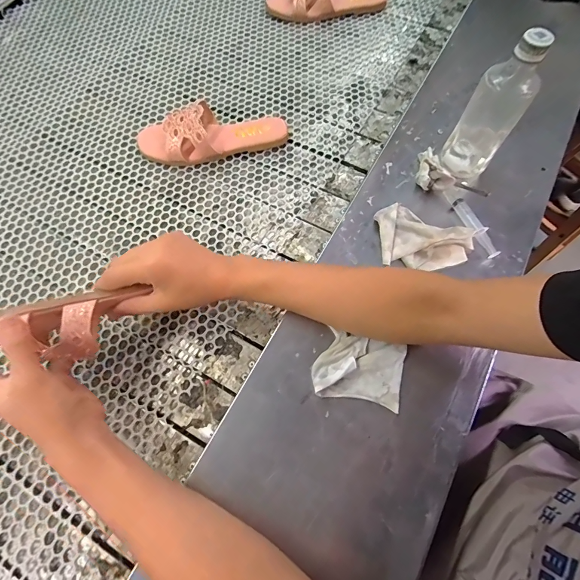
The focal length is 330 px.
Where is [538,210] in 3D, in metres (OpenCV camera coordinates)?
(0.348, -0.111, 0.457)

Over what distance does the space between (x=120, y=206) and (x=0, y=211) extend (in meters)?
0.18

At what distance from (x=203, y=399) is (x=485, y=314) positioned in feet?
1.06

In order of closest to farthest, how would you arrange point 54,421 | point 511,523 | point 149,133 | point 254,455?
1. point 54,421
2. point 254,455
3. point 511,523
4. point 149,133

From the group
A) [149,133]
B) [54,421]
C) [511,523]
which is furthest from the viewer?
[149,133]

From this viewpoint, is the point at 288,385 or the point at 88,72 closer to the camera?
the point at 288,385

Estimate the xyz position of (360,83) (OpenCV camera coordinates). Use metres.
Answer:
(0.127, -0.373, 0.591)

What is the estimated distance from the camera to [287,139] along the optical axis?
55.6 centimetres

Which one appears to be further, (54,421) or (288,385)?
(288,385)

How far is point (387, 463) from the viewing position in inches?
13.81

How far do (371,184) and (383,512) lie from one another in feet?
1.33

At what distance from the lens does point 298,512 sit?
336 millimetres

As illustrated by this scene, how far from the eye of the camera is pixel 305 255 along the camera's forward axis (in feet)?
1.56

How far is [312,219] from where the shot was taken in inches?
19.56

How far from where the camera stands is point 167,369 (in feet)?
1.36

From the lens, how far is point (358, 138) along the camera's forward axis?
556mm

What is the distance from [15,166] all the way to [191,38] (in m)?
0.41

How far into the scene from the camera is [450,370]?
0.40 metres

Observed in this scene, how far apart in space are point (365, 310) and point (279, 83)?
0.48 meters

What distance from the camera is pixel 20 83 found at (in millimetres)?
614

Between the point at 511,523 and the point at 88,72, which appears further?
the point at 88,72

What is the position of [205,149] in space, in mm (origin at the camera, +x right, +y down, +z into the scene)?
(-132, -219, 511)

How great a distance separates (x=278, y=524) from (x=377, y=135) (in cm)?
57.1
